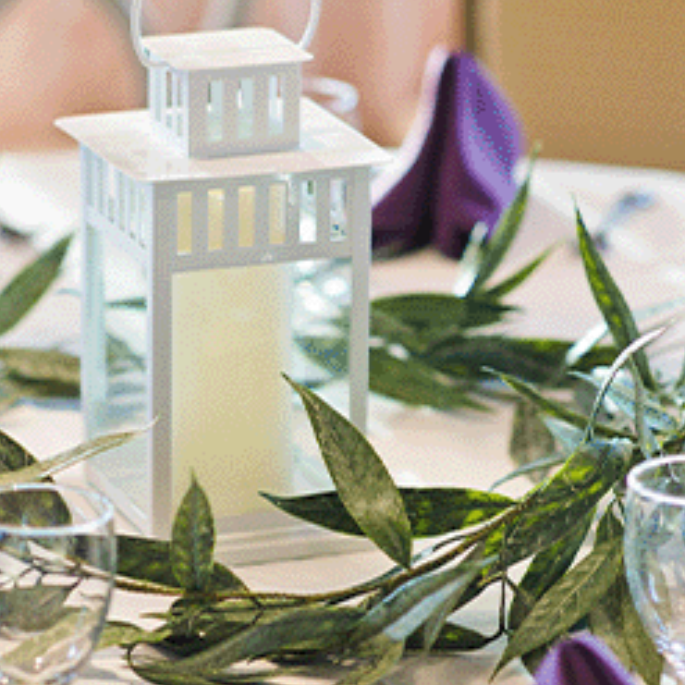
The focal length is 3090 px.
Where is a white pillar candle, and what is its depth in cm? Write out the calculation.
Position in the image: (231, 381)
Edge pixels: (217, 195), (234, 514)
Span in the image = √((234 - 217)² + (514 - 195)²) = 319 px
Real span ≈ 17.0 cm
Distance = focal length × real span / span in the image = 3090 × 17.0 / 319 = 164.7 cm
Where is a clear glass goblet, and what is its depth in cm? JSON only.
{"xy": [34, 617], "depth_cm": 136.2}
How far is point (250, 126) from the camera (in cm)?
164.4
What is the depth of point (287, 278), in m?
1.647
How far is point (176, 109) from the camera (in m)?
1.656
